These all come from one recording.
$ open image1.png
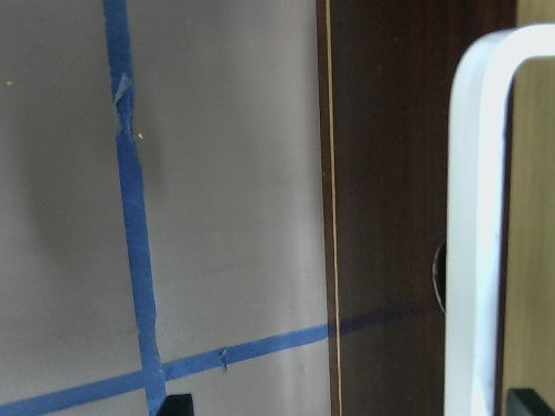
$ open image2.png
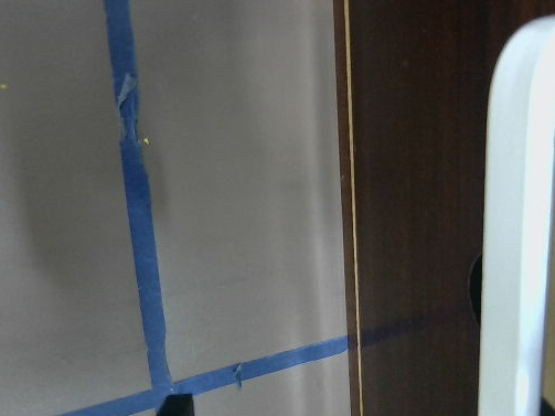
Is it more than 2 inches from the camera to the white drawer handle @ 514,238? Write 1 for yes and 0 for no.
1
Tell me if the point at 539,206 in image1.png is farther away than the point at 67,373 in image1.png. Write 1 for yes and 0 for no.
0
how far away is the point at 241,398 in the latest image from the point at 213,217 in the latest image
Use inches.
I get 3.9 inches.
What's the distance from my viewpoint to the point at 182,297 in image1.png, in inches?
The depth is 10.5 inches.
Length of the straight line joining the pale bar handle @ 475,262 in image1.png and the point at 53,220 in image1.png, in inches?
About 7.4 inches, straight-line.
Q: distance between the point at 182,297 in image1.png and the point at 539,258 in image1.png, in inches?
About 7.0 inches.
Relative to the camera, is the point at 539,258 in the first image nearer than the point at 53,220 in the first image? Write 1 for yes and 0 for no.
1
